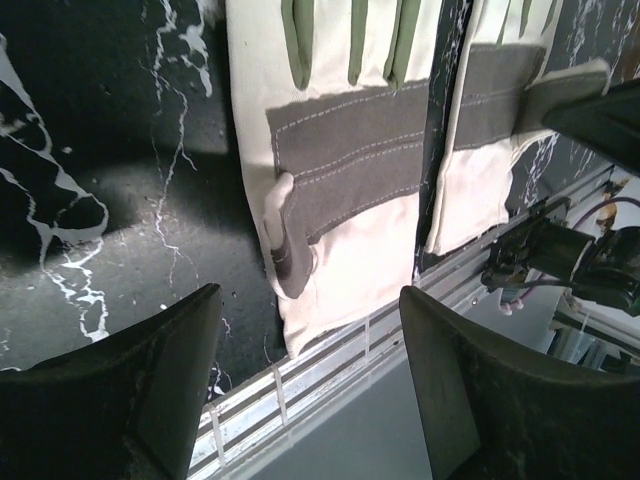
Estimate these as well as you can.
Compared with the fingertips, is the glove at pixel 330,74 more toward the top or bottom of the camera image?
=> Top
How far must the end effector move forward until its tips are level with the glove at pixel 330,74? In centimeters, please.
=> 10
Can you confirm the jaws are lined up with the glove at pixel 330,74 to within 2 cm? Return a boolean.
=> False
